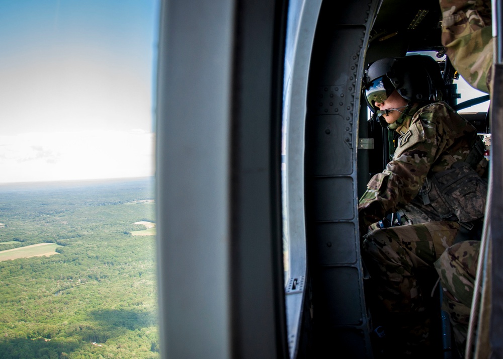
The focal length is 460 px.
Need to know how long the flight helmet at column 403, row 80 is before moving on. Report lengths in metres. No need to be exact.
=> 0.3m.
